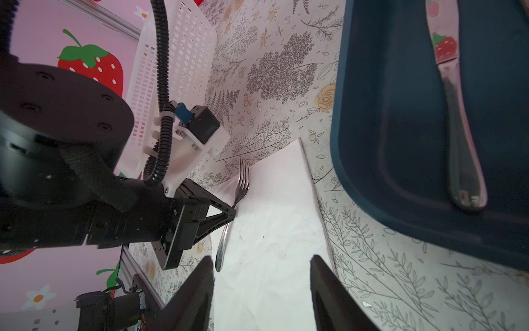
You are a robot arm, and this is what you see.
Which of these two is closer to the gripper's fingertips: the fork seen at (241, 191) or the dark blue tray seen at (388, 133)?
the dark blue tray
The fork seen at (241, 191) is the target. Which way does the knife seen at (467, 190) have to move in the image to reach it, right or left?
left
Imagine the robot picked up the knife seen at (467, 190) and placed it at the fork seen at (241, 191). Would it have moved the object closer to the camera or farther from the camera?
farther
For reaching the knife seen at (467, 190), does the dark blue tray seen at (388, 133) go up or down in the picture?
down
